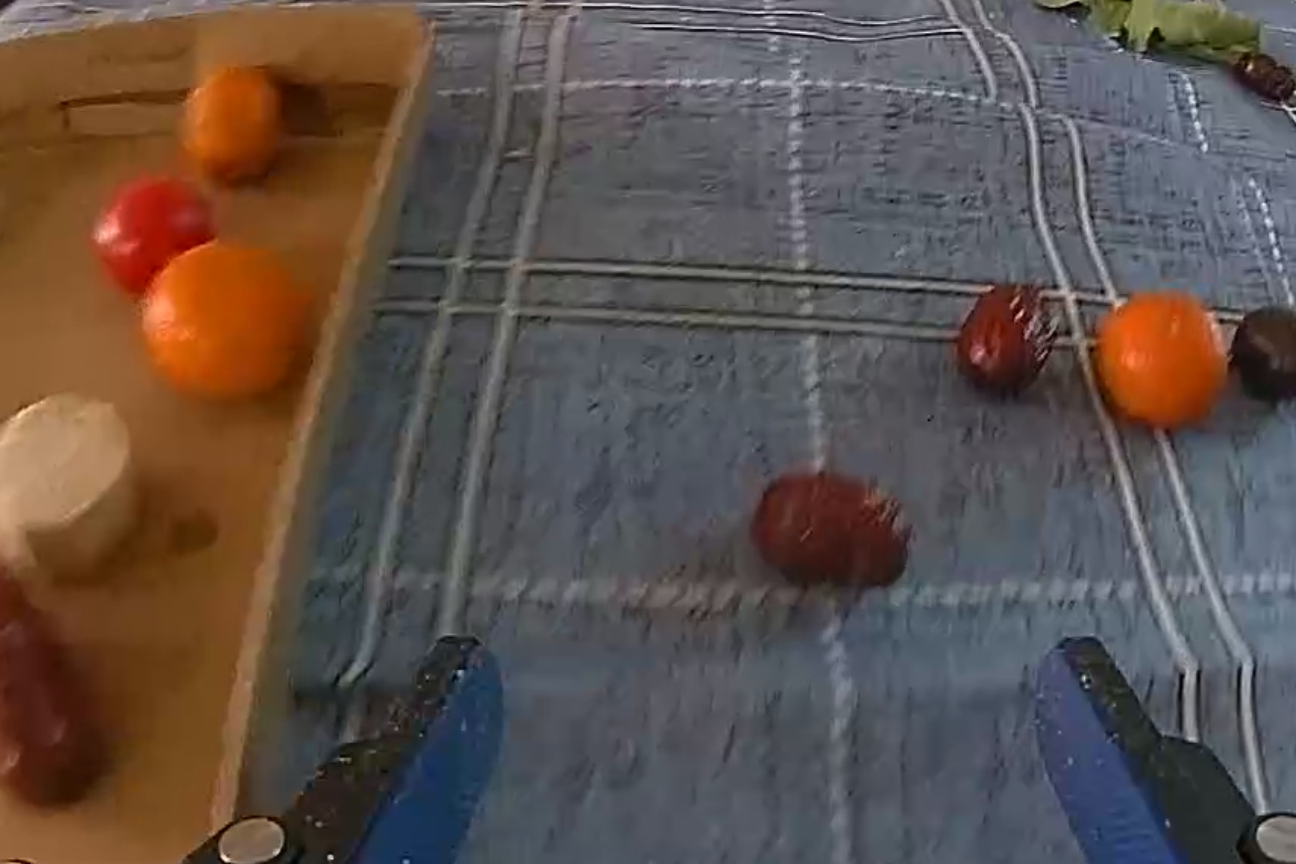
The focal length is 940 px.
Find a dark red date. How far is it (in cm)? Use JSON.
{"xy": [1005, 338], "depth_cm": 20.4}
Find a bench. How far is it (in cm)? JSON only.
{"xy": [778, 175], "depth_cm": 25.2}
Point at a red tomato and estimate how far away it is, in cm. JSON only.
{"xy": [152, 232], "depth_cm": 17.5}
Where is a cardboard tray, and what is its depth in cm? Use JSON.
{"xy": [331, 356], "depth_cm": 14.8}
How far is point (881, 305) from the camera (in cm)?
22.6
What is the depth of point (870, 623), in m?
0.170
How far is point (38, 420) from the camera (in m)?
0.136
